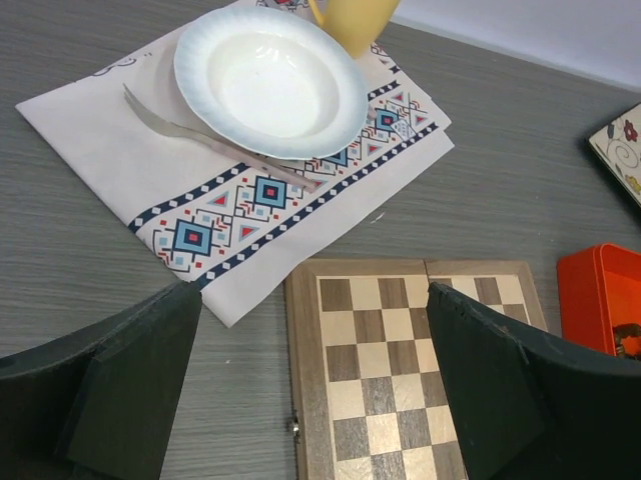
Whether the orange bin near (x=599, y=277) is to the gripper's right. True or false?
True
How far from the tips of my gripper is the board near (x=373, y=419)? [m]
0.233 m
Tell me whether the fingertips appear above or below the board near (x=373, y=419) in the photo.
Above
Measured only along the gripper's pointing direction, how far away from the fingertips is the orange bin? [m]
0.168 m
